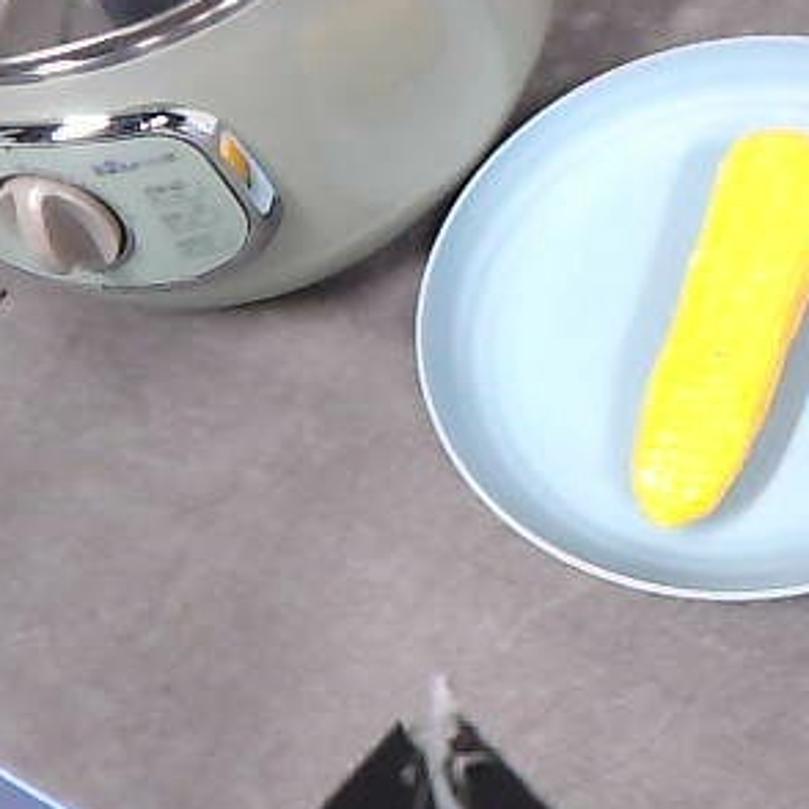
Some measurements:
- With scissors working down from the picture's top, which of the steamer or the corn do they reach first?
- the steamer
- From this camera angle, which side of the steamer should you search to find the corn: left or right?
- right
- To line the corn up horizontally with the steamer in the image, which way should it slide, left or right?
- left
